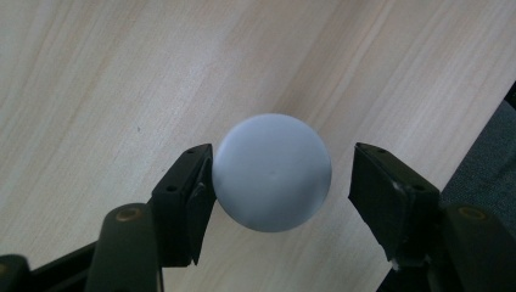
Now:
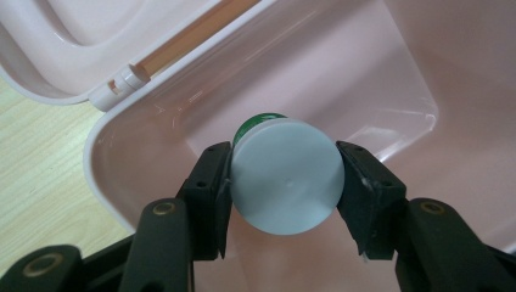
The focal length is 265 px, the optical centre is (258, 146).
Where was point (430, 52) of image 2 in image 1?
out of view
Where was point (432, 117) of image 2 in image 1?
out of view
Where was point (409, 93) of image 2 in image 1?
out of view
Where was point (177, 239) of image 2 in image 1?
on the gripper
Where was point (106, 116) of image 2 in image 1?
moved
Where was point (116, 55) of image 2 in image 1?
out of view
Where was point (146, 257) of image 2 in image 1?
on the gripper
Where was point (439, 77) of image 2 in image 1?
out of view
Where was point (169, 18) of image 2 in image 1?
out of view
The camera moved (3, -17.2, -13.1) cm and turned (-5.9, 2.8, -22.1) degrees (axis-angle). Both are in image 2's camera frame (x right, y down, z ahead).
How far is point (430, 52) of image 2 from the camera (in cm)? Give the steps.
Match in image 1: out of view, so can't triangulate
Estimated depth: about 21.0 cm
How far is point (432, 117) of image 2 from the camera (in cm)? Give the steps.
Match in image 1: out of view, so can't triangulate
Estimated depth: about 24.1 cm
